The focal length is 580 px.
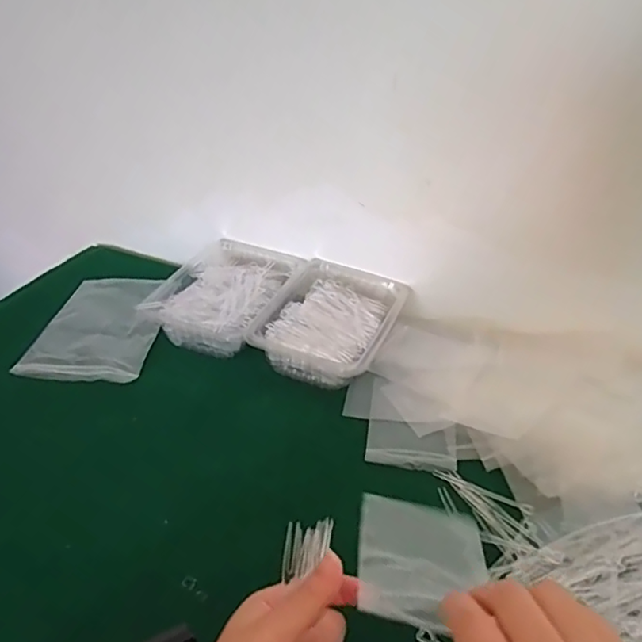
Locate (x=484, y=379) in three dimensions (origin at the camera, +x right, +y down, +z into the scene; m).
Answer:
(0.164, 0.058, 0.577)

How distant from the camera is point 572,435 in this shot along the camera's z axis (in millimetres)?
497

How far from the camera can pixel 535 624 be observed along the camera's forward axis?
10.37 inches

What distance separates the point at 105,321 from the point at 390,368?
1.089ft

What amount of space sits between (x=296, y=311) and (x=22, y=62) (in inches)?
22.81

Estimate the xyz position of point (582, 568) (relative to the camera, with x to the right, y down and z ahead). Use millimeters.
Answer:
(191, 182, 422)

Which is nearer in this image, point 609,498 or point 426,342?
point 609,498

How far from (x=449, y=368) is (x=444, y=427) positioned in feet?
0.255

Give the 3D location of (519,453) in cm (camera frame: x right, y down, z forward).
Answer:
(17.4, 11.6, 50.5)

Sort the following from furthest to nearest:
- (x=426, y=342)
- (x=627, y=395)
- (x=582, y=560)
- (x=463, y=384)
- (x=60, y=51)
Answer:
(x=60, y=51) → (x=426, y=342) → (x=463, y=384) → (x=627, y=395) → (x=582, y=560)

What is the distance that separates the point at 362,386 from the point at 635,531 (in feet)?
0.888

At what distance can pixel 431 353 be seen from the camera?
0.624 m

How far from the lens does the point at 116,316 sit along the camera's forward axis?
2.215ft

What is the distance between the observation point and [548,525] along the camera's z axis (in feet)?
1.525

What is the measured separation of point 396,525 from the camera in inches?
15.77

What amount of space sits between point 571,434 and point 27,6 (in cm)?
88.4

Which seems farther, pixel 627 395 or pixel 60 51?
pixel 60 51

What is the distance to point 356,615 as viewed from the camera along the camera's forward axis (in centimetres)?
60.5

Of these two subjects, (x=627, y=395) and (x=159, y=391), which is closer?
(x=627, y=395)

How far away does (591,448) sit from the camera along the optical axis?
486 millimetres

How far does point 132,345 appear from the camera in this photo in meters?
0.629

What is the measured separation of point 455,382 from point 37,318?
470mm

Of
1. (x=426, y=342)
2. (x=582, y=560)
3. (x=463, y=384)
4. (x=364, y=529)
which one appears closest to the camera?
(x=364, y=529)
